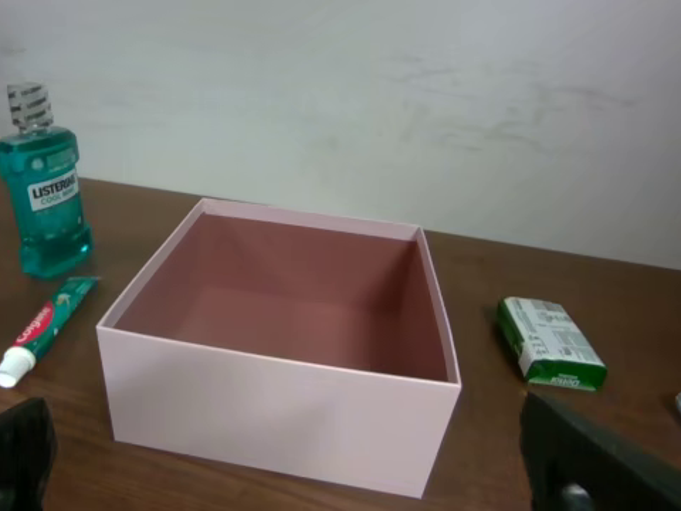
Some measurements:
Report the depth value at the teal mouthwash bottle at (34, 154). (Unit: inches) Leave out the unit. 15.7
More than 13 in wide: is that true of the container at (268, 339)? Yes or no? no
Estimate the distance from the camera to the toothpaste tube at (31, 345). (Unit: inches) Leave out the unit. 13.3
